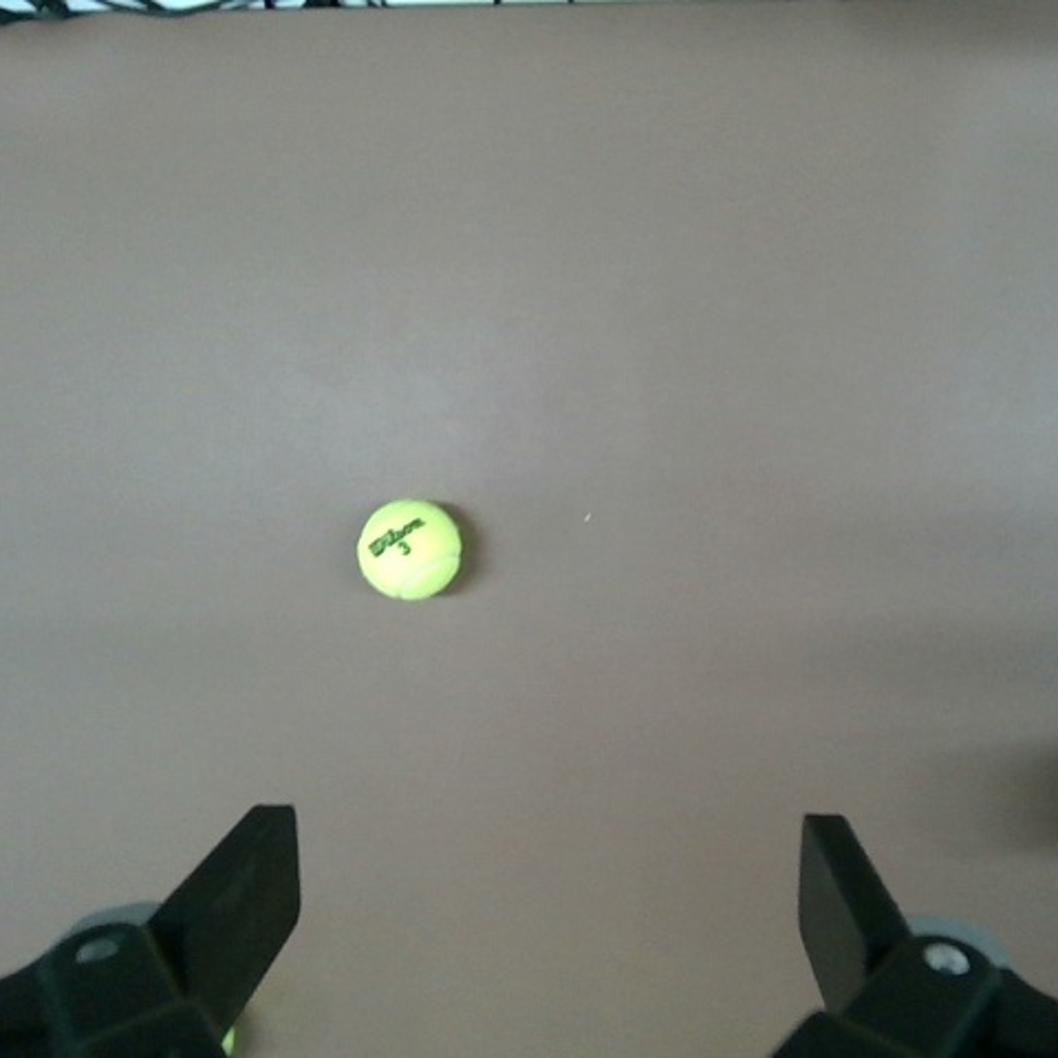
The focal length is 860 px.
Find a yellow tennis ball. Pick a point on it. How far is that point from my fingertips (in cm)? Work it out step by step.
Where the fingertips would meet: pixel (550, 861), depth ≈ 16.4 cm
Yellow tennis ball: pixel (408, 545), depth ≈ 56.4 cm
Ahead = object depth - fingertip depth = 56.4 - 16.4 = 40.0 cm
Right of the fingertips ≈ -11.8 cm
Down from the fingertips ≈ -5.8 cm
Distance = √(ahead² + right² + down²) = √(40.0² + (-11.8)² + (-5.8)²) = 42.1 cm
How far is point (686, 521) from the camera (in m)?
0.606
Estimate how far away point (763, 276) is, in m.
0.588
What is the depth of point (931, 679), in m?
0.600
